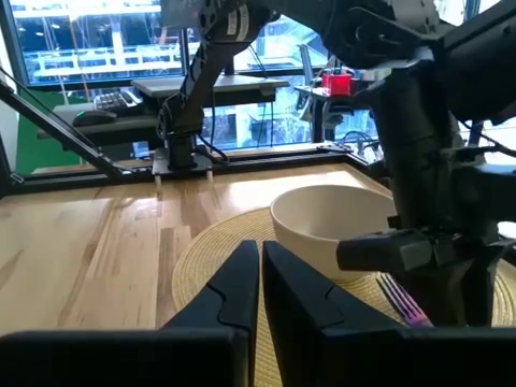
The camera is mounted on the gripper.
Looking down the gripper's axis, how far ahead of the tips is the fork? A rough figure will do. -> 6 in
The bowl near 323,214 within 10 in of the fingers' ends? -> no
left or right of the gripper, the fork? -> right
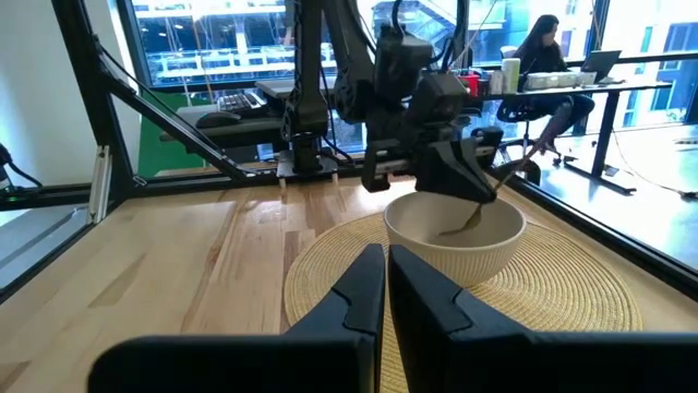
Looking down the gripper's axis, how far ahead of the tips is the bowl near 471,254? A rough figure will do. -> 7 in
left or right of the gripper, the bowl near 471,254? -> right
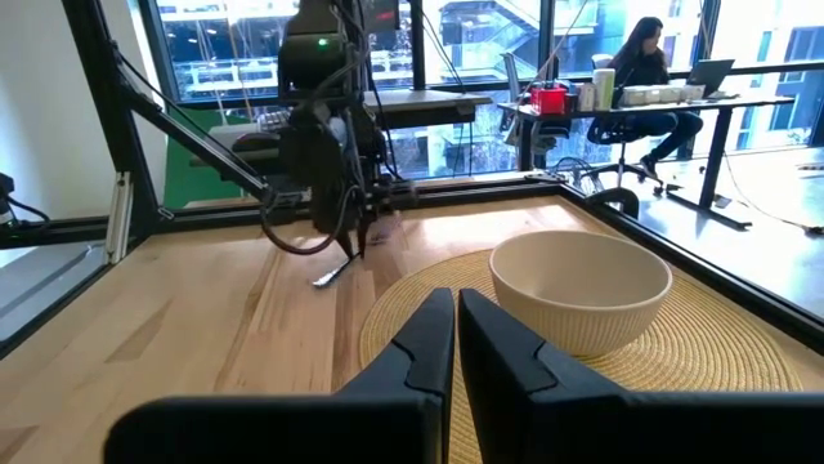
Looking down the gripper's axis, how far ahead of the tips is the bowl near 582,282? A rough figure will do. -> 11 in
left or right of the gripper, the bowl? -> right
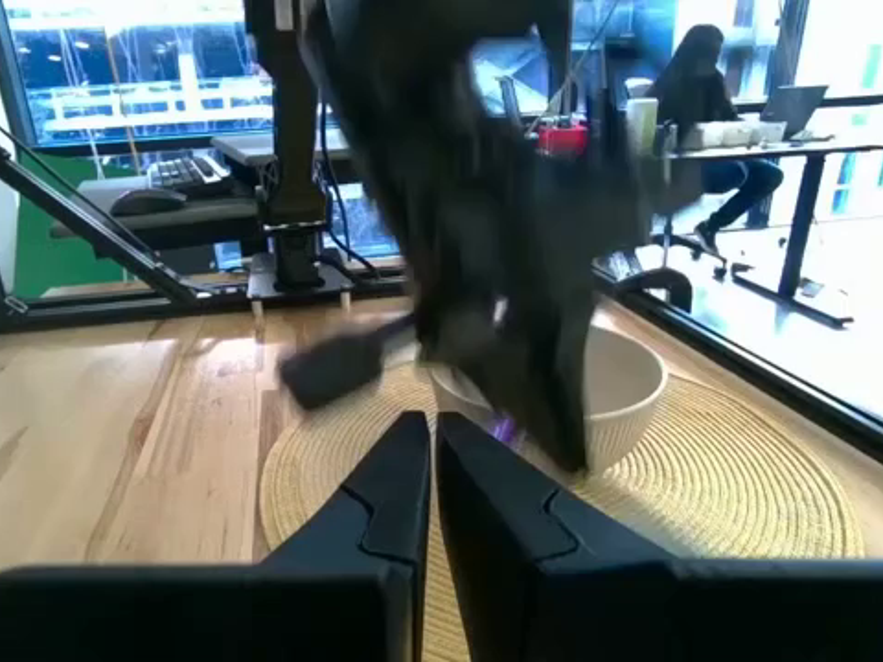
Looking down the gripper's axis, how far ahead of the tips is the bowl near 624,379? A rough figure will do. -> 11 in
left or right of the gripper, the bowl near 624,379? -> right
